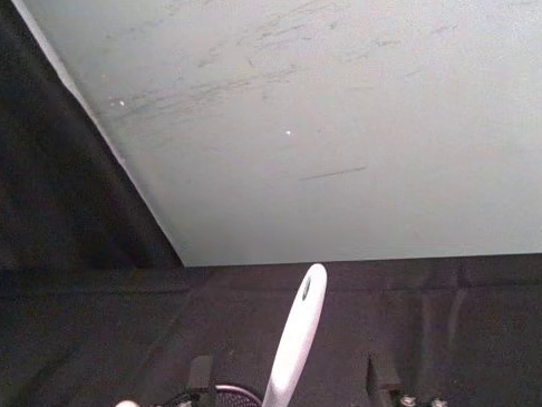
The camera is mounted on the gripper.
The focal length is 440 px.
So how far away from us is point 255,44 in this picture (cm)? 67.9
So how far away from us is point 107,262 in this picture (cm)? 98.1
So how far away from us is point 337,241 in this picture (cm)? 84.3
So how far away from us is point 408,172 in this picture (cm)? 70.3
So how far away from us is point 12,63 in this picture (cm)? 80.5
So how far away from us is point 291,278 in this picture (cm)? 45.4
